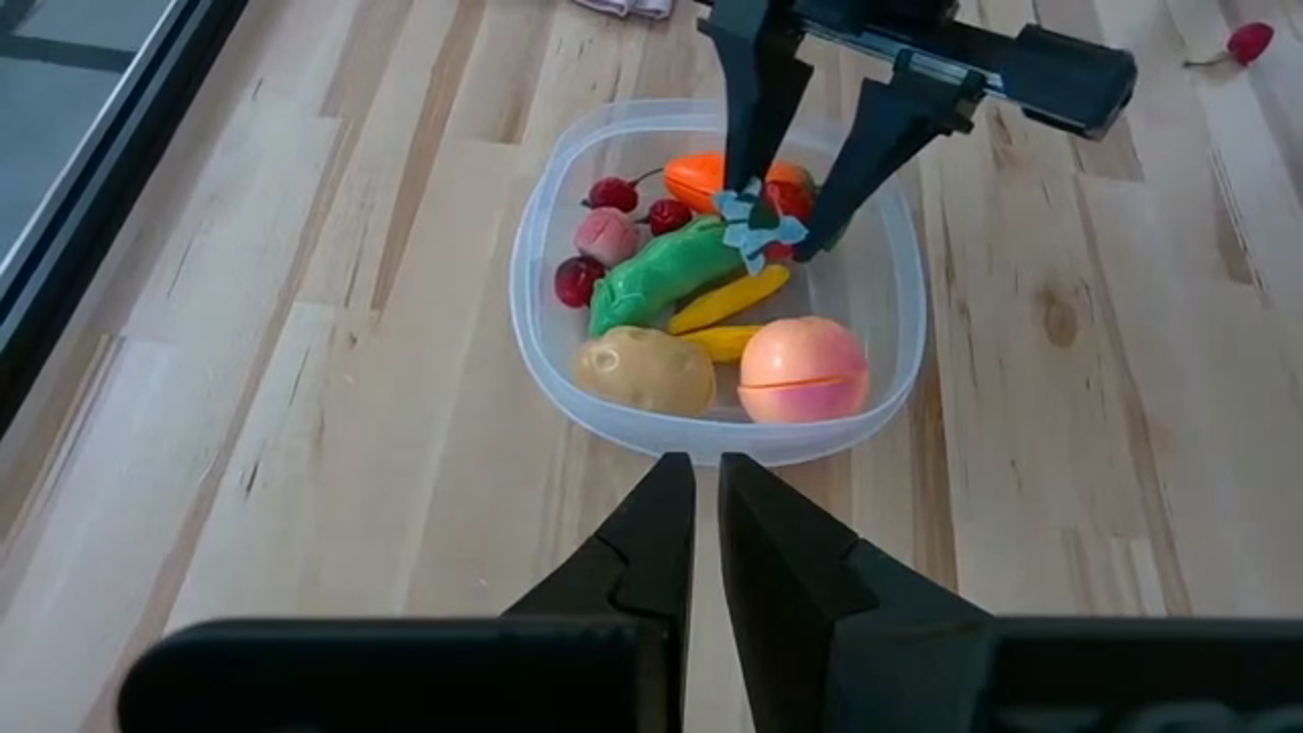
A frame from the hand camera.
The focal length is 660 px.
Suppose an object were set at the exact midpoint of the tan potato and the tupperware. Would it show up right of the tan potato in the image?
Yes.
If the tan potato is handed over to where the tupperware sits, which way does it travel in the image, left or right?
Right.
